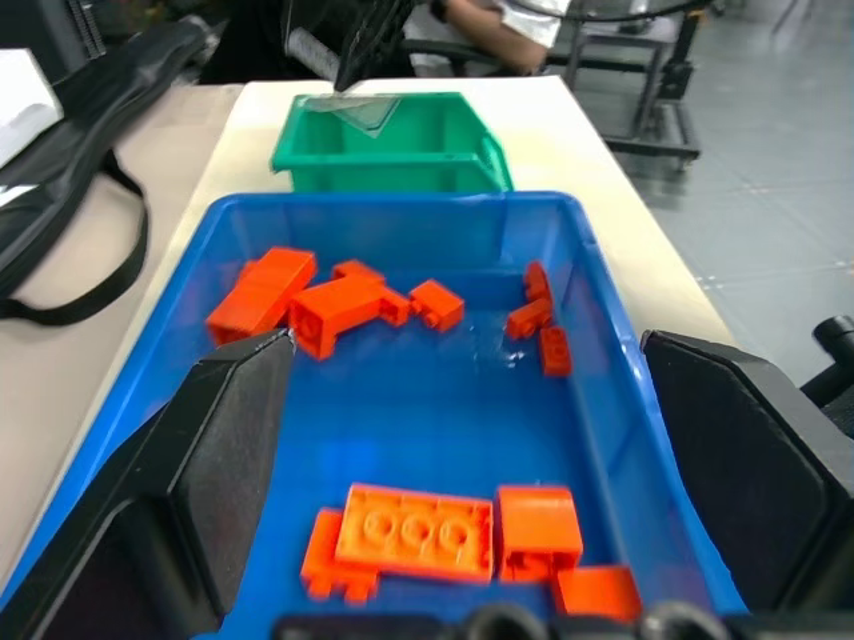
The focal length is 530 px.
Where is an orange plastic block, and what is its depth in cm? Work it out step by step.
Pixel: (395, 532)
Opposite edges: (342, 525), (492, 543)
Span in the image = sqrt((492 - 342)^2 + (543 - 525)^2) = 151 px
Physical span ≈ 5.8 cm
Distance = focal length * physical span / span in the image = 530 * 5.8 / 151 = 20.4 cm
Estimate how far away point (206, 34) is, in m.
0.710
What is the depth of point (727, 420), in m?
0.075
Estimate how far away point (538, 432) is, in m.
0.261
